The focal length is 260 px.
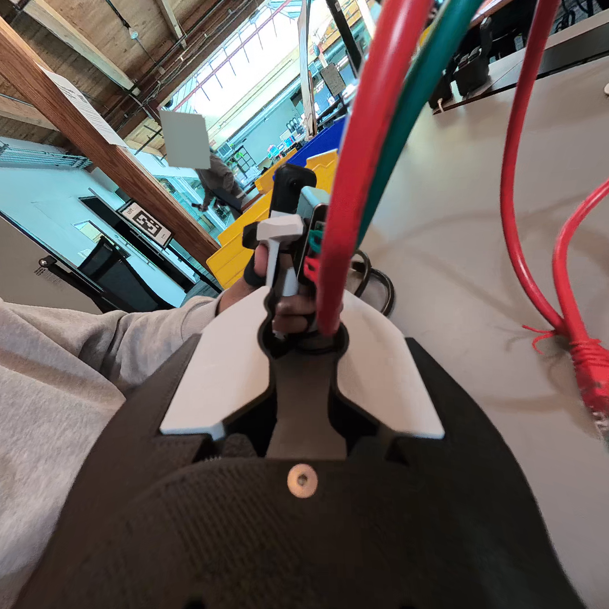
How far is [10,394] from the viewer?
0.756 feet

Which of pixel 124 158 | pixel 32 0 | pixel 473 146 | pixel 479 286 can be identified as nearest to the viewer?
pixel 479 286

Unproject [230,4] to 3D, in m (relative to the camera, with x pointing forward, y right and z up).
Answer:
(4.639, -1.351, 5.446)

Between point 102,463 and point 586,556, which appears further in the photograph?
point 586,556

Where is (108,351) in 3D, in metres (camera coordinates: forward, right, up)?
(0.363, -0.279, -0.067)

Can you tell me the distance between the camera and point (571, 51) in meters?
0.37

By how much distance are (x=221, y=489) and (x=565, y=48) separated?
2.267 ft

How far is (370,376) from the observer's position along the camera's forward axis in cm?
7.9

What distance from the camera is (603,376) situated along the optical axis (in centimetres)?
10.7

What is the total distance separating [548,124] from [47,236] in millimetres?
4806

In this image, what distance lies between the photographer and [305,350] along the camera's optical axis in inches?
10.17

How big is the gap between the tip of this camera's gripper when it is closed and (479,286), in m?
0.14

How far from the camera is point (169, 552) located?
4.1 centimetres

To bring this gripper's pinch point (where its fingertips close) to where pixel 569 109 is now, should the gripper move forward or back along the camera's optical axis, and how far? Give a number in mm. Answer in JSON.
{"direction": "forward", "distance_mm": 133}

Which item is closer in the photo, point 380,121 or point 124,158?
point 380,121

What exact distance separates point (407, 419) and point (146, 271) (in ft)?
18.29

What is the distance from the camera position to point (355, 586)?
3.9cm

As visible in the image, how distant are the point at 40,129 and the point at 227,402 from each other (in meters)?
6.75

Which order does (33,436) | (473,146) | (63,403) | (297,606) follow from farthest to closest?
(473,146), (63,403), (33,436), (297,606)

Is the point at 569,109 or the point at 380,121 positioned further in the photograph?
the point at 569,109

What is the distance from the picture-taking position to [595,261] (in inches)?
6.06

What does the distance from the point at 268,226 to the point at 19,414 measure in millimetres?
278

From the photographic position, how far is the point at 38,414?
236 mm

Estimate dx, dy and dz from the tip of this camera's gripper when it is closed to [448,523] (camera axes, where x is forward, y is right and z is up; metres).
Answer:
(-0.100, 0.026, -0.046)

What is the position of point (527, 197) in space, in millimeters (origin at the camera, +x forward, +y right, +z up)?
(226, 197, 94)

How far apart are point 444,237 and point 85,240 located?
16.829 ft

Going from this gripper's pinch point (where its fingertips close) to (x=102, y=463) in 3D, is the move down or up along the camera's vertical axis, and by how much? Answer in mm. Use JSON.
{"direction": "down", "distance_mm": 42}
